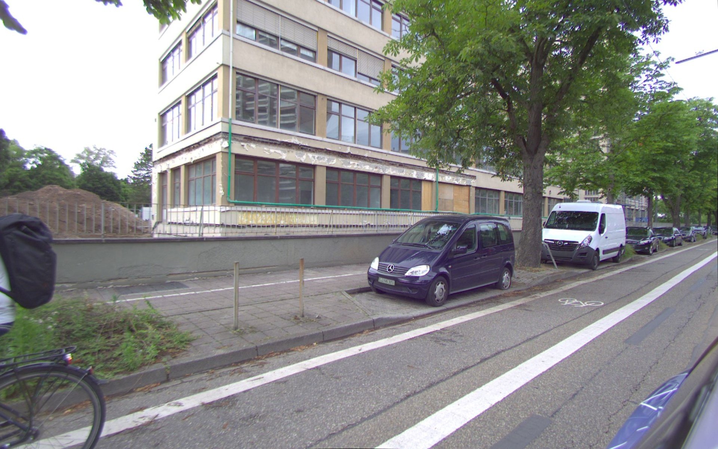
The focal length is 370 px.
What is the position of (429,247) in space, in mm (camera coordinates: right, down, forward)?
(1563, 547, 7708)

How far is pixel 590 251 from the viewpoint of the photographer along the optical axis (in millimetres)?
13166

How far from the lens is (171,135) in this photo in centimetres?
2885

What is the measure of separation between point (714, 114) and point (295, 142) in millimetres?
32836

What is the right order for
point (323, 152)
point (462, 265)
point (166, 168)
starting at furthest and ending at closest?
point (166, 168)
point (323, 152)
point (462, 265)

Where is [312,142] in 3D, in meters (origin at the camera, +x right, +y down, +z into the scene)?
(-2.44, -4.43, 22.00)

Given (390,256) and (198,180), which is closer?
(390,256)

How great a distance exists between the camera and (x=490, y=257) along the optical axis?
860 cm

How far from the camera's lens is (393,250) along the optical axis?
8.00m

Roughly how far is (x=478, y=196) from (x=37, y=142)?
77.3 m

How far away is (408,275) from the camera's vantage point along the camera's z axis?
7.13 m

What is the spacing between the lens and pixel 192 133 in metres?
21.2

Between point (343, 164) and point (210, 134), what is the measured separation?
8090 mm

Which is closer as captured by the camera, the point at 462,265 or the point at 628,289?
the point at 462,265

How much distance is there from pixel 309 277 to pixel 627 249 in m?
16.3

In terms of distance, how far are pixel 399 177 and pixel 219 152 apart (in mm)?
13587

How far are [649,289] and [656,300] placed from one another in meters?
1.62

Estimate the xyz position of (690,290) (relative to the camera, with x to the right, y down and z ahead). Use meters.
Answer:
(7.66, 1.55, 8.46)

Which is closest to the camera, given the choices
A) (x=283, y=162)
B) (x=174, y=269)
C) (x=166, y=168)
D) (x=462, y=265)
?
(x=462, y=265)

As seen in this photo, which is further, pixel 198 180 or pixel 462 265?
pixel 198 180

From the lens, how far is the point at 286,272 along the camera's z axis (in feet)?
32.5

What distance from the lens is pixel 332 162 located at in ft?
75.4

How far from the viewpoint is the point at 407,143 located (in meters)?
14.2
